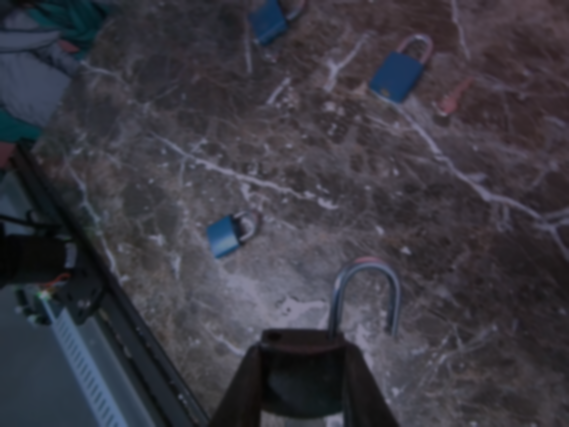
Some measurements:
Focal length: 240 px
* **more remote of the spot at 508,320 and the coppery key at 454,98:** coppery key at 454,98
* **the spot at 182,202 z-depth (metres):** 0.32
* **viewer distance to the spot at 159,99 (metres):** 0.38
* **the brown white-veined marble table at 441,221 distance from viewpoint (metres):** 0.20
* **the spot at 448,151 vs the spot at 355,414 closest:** spot at 355,414
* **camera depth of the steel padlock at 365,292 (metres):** 0.22
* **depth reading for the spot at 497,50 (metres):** 0.21
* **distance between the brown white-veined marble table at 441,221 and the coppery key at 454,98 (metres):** 0.11
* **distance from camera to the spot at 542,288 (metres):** 0.17
